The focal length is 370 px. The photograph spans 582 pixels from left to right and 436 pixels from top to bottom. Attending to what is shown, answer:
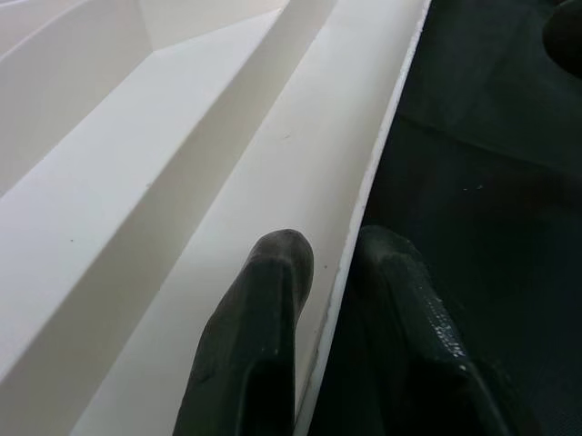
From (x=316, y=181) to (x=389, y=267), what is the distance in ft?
0.338

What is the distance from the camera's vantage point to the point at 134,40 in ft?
0.847

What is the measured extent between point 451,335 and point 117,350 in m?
0.114

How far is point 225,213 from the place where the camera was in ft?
0.542

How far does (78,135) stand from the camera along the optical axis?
21.7 cm

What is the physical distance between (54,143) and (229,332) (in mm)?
209

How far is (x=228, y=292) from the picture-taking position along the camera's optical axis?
7.3 centimetres

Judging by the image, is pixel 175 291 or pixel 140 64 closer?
pixel 175 291

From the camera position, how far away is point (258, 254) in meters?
0.081

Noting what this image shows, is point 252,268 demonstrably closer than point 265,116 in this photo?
Yes

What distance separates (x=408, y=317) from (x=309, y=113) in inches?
6.25

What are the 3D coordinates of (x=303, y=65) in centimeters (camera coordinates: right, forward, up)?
(0.4, 23.0, 9.3)

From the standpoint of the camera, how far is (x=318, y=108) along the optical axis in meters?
0.204

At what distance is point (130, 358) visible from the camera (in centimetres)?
12.6

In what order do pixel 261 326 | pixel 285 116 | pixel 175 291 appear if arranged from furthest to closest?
pixel 285 116 → pixel 175 291 → pixel 261 326

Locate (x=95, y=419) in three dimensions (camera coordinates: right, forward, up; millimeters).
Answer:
(-62, 111, -62)

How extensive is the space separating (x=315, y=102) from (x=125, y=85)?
0.433ft

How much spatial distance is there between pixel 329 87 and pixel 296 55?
0.035 m

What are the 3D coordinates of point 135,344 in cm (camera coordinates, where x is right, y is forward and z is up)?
(-5.7, 12.9, -4.6)

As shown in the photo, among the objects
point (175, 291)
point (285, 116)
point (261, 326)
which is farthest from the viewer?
point (285, 116)

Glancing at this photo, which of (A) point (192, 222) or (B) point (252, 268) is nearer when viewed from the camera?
(B) point (252, 268)

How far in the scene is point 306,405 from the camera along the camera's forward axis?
7.0 centimetres

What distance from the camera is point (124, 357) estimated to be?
126 millimetres
